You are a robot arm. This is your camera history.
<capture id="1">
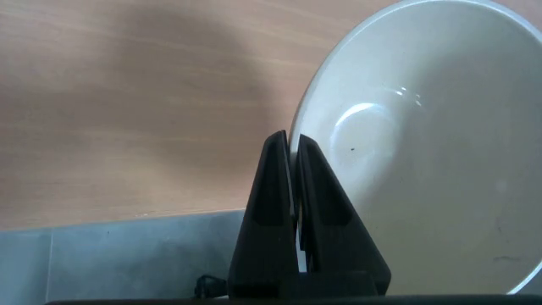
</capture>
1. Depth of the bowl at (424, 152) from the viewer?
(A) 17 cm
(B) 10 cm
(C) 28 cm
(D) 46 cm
A
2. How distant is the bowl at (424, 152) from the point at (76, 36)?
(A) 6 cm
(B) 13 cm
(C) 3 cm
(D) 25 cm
D
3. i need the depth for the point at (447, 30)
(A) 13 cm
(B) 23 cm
A
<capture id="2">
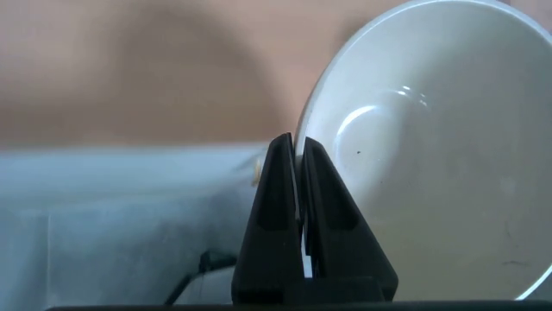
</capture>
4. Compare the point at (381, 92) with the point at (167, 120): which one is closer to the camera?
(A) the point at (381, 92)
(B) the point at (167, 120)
A
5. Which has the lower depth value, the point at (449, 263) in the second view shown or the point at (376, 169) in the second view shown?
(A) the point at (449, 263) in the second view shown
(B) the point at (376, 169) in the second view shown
A
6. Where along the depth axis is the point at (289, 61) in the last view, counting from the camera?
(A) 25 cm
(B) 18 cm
A
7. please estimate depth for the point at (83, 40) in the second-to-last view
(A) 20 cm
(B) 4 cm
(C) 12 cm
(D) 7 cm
A
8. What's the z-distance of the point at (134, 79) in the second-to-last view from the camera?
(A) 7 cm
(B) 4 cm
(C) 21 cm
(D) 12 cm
C
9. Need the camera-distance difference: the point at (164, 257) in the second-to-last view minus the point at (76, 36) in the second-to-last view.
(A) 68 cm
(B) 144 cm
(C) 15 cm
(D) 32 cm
A
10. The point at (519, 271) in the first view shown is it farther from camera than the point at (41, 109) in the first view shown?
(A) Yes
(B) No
B
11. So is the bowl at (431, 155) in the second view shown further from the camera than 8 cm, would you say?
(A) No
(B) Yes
B
